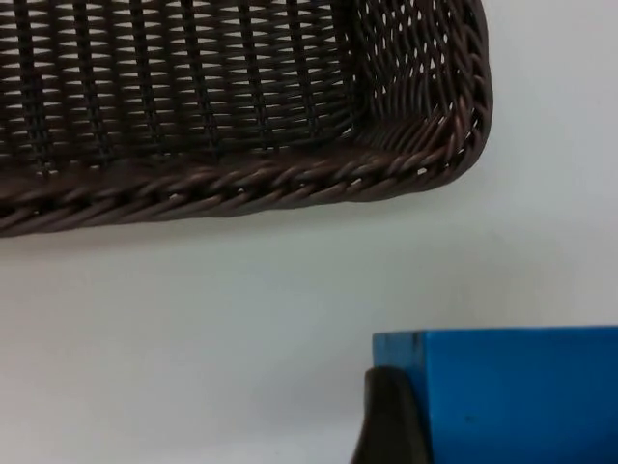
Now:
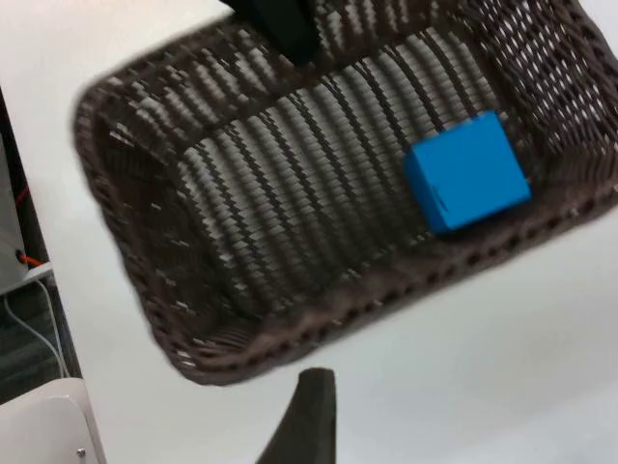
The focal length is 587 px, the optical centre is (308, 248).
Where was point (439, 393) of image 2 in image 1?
[185, 357]
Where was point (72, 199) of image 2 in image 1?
out of view
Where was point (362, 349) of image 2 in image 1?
[109, 278]
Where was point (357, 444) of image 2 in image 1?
[58, 393]
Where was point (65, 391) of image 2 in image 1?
out of view
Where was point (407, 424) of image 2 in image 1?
[131, 384]
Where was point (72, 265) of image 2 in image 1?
out of view
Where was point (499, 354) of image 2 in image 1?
[272, 328]
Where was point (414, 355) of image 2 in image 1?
[172, 303]
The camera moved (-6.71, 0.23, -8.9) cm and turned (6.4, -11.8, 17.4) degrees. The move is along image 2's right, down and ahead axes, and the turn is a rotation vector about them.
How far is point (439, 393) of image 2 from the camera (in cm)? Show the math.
In image 1: (185, 357)
Lens distortion: small
With the camera's turn undone = (185, 357) rotated by (-6.4, 11.8, -17.4) degrees = (353, 438)
Shift in x = 353 - 439 = -86 px
Pixels from centre = 353 - 308 = 45 px
Depth = (focal length * move right - pixels from centre * move ahead) / shift = (587 * (-6.71) - 45 * (-8.9)) / (-86) = (-3938.77 - (-400.5)) / (-86) = -3538.27 / (-86) = 41.1 cm
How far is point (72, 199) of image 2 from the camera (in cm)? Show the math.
In image 1: out of view, so can't triangulate
Depth by eye ~ 50.2 cm
